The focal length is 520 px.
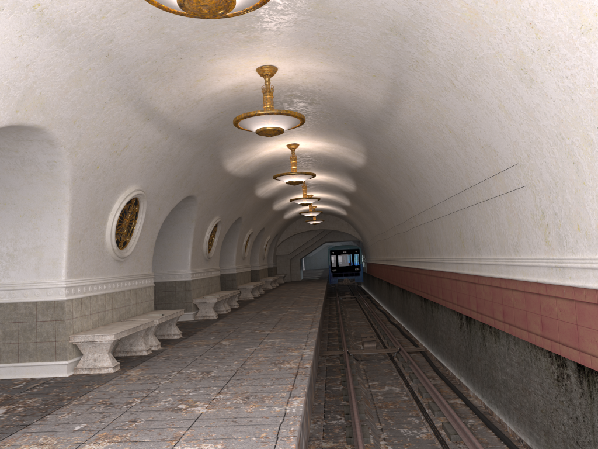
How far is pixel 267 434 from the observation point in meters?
4.01

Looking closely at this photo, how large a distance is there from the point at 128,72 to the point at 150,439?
13.1ft

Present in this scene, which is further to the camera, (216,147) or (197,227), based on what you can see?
(197,227)

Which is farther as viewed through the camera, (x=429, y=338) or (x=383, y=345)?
(x=383, y=345)

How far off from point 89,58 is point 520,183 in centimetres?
459

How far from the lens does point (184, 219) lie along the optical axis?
40.7 feet

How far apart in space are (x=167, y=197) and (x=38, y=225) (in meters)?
3.38

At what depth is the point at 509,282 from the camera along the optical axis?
20.4 ft

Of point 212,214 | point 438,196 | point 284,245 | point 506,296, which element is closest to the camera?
point 506,296

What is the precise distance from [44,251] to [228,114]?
3.70 m

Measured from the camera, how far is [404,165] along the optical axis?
31.8 feet

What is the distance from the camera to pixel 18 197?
656 cm

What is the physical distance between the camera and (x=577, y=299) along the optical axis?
4511mm

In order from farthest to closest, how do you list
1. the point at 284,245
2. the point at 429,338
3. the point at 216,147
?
the point at 284,245, the point at 429,338, the point at 216,147

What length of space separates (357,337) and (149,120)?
10.7 metres

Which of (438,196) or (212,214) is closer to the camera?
(438,196)

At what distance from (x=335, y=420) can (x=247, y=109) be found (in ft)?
17.1

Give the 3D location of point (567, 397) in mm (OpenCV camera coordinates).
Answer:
(2621, 1685, 5058)

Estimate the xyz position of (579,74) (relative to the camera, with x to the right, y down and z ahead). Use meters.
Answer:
(1.95, -1.04, 3.60)

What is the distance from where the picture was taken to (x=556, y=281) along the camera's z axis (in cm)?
484

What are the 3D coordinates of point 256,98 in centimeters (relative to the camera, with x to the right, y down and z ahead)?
(-69, -205, 844)

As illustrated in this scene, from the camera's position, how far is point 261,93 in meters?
8.26

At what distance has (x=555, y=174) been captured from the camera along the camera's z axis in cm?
455
